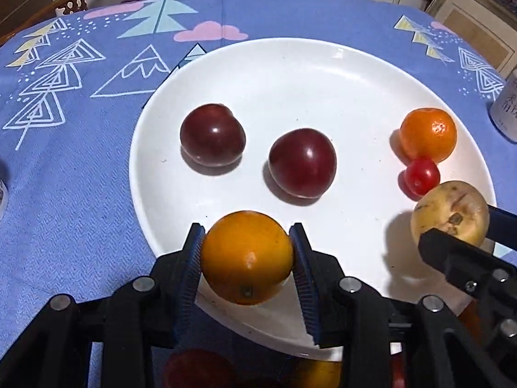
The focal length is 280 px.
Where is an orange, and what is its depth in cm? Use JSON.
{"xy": [246, 256], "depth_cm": 9.6}
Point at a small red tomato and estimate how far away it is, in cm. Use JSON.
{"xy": [421, 176], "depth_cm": 16.2}
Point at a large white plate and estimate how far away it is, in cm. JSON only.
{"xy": [296, 66], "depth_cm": 24.5}
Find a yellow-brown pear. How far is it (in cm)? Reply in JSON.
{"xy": [449, 211], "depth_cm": 11.1}
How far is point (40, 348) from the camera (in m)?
0.047
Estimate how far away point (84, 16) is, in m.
0.346
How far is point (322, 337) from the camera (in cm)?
6.5
